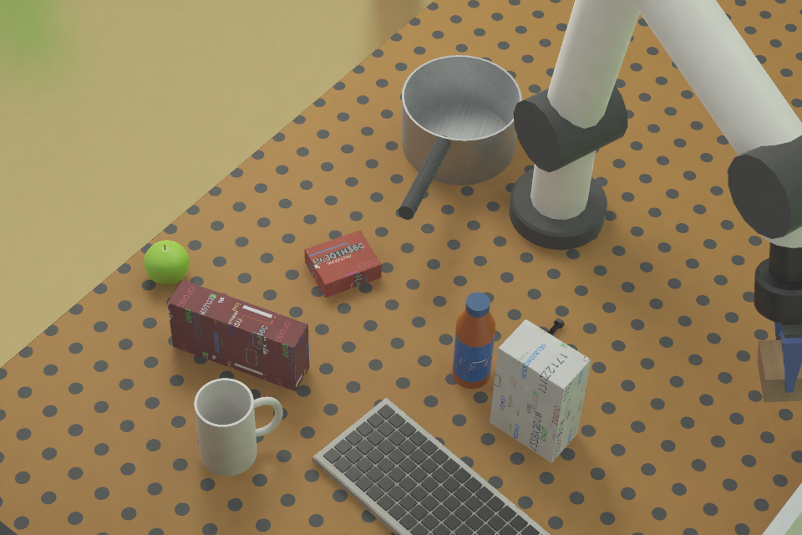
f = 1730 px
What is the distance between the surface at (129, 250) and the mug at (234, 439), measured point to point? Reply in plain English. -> It's about 1.33 metres.
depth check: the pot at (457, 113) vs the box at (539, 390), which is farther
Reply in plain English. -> I think the pot.
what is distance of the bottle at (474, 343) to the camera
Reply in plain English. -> It's 2.17 metres away.
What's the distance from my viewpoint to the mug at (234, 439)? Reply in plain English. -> I'd say 2.10 metres.
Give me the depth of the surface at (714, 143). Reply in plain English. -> Roughly 2.54 metres from the viewpoint.
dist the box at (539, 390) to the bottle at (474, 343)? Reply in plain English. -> ~0.12 metres
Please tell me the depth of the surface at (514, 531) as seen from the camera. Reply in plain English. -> Maybe 2.10 metres.
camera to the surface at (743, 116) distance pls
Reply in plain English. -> Roughly 1.93 metres from the viewpoint.
